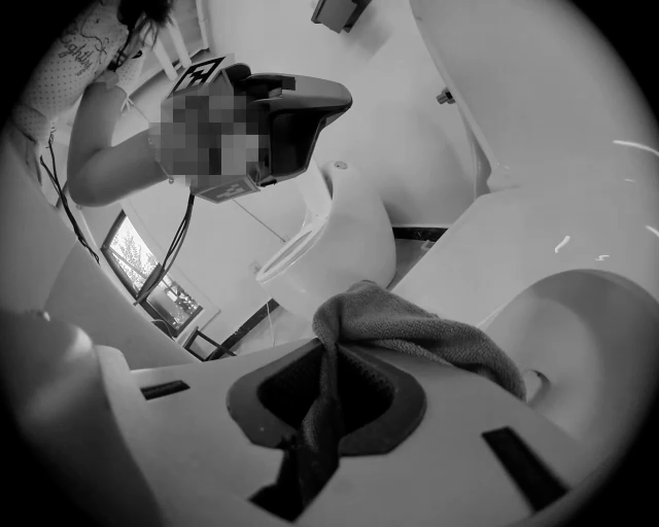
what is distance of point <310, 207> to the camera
82.0 cm
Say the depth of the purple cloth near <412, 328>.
7.3 cm
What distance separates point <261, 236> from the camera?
120.0 cm
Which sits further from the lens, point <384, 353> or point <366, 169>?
point <366, 169>
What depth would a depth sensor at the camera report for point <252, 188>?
14.9 cm
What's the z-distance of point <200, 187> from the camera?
10.4 cm
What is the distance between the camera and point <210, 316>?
116.0 cm
